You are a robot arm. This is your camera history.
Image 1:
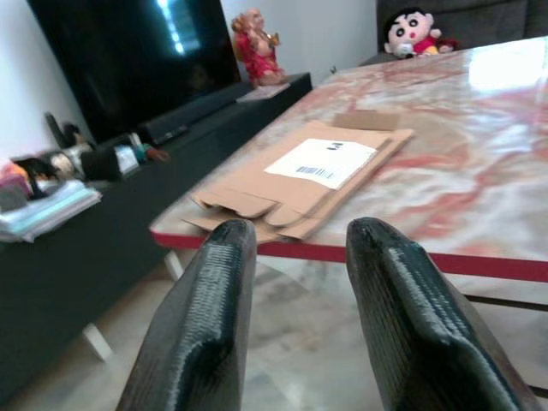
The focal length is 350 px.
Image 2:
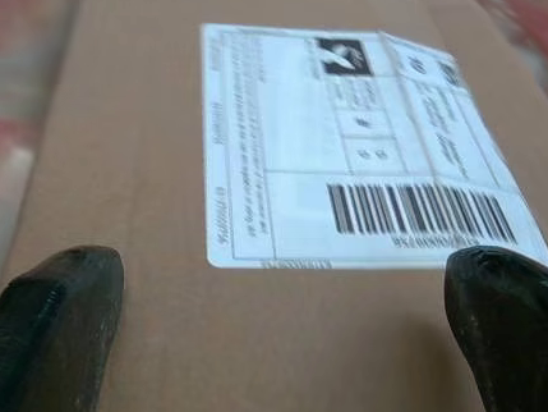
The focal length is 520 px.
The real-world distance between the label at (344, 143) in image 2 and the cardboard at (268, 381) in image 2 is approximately 7.2 cm.
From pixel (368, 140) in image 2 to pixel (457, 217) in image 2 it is 3.2 cm.
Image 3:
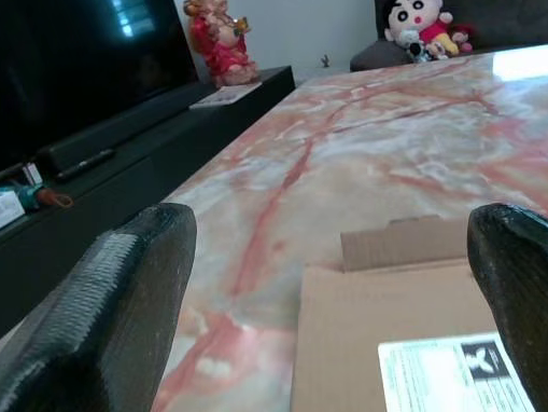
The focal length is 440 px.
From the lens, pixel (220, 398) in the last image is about 23.2 cm away.
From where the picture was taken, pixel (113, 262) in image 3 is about 6.9 cm away.
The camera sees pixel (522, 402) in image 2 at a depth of 7.4 cm.
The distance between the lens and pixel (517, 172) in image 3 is 36.0 cm.
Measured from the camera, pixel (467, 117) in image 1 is 45.2 cm away.
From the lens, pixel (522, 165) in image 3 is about 36.7 cm away.
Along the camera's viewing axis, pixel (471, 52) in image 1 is 82.7 cm out.
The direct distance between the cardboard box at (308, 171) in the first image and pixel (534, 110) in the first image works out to 29.9 cm.
